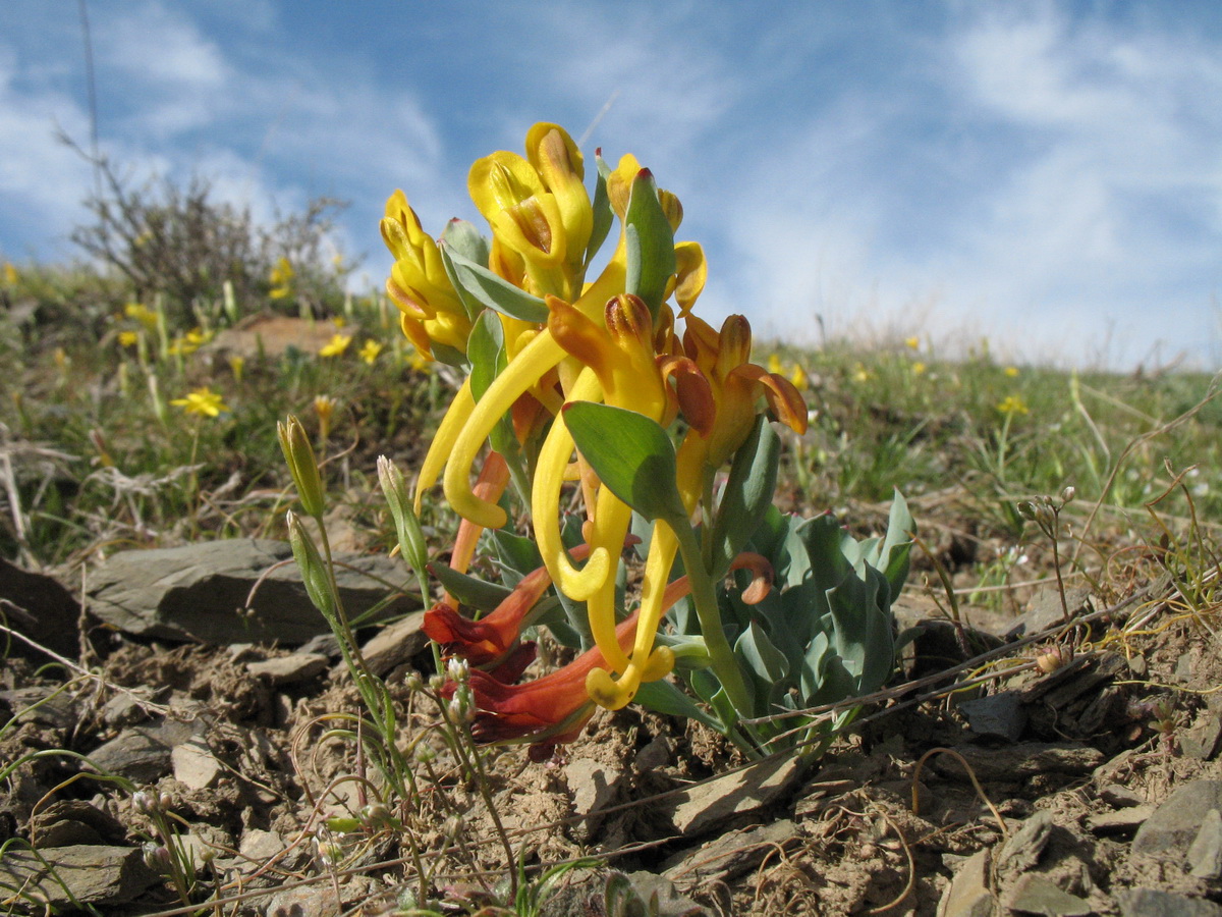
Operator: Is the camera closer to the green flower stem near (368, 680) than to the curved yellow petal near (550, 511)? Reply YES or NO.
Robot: NO.
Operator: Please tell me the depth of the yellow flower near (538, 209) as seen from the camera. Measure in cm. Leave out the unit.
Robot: 19.5
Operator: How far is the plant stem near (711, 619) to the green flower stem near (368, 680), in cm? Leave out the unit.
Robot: 8.8
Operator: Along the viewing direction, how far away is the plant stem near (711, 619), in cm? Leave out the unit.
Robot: 20.1
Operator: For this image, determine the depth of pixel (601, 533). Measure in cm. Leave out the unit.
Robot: 19.3
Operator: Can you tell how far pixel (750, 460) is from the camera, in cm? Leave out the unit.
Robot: 20.0
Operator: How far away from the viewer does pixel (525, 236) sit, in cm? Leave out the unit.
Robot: 19.5
